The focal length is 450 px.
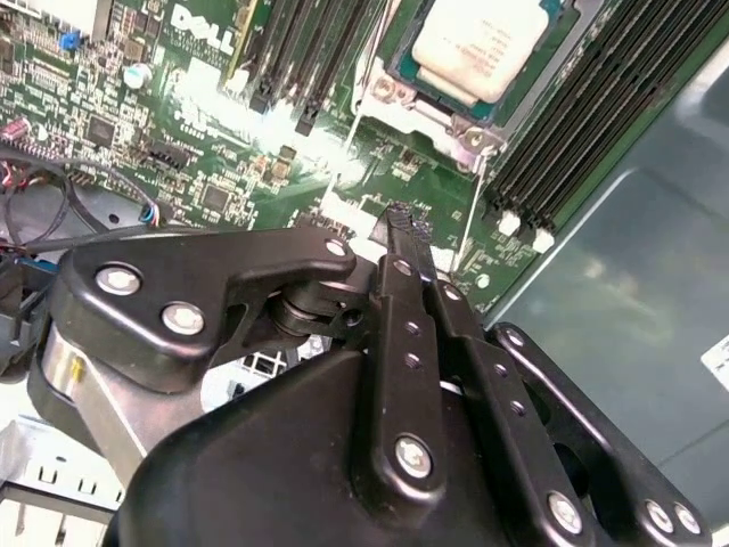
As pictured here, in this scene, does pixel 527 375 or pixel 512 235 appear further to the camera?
pixel 512 235

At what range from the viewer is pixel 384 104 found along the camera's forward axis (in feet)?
0.632

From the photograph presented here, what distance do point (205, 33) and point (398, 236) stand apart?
121 mm

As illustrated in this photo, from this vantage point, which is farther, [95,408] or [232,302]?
[232,302]

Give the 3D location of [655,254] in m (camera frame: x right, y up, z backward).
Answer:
(0.114, 0.006, -0.174)

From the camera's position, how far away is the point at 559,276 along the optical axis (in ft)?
0.726

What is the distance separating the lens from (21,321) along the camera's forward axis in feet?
0.575

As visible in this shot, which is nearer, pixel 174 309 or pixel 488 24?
pixel 174 309

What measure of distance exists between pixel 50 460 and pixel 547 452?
9.22 inches

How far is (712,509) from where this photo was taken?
0.398ft

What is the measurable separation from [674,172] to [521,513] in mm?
173

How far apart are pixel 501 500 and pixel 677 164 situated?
0.569 feet

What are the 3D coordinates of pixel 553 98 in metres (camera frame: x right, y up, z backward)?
(0.083, 0.075, -0.195)

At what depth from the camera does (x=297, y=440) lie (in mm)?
63

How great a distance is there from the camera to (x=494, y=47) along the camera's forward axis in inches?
7.03

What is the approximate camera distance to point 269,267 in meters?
0.095

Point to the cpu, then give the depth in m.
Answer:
(484, 43), 0.178 m

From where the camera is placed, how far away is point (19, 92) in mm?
199
